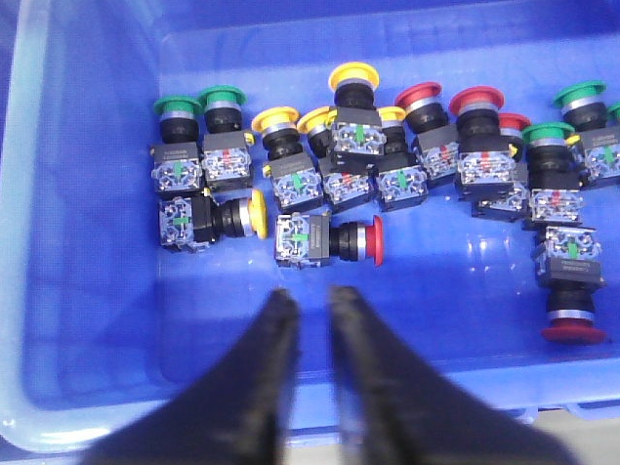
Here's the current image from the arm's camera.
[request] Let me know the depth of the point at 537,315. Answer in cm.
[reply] 34.7 cm
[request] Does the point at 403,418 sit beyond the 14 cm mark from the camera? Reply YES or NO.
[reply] NO
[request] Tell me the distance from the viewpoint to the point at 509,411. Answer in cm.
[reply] 19.3 cm
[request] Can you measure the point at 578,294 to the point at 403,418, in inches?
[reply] 12.4 in
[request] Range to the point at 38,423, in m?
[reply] 0.188 m
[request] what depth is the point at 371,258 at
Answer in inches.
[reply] 14.3 in
